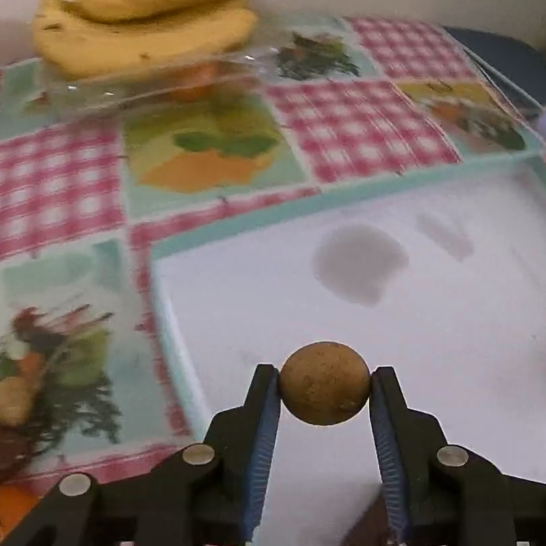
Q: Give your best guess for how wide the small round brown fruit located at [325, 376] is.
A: 0.025 meters
